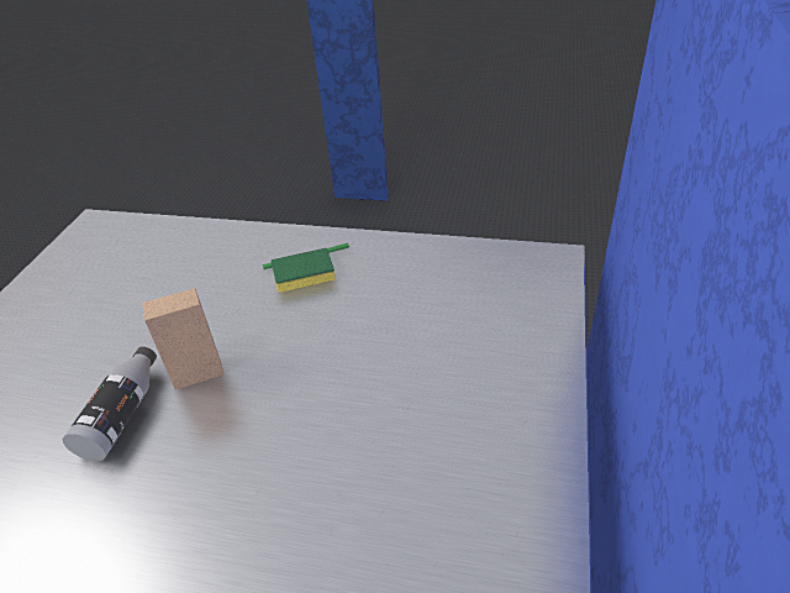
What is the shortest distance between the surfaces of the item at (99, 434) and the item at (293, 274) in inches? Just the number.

9

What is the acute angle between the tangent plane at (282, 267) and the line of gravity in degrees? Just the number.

90

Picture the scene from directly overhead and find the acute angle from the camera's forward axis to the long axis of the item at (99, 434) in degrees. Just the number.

14

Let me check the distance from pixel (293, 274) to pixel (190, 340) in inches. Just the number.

9

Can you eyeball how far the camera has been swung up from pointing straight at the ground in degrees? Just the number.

49

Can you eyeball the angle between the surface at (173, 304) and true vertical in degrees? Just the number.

89

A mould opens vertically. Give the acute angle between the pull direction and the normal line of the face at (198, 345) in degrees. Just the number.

90

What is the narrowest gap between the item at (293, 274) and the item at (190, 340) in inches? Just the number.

6

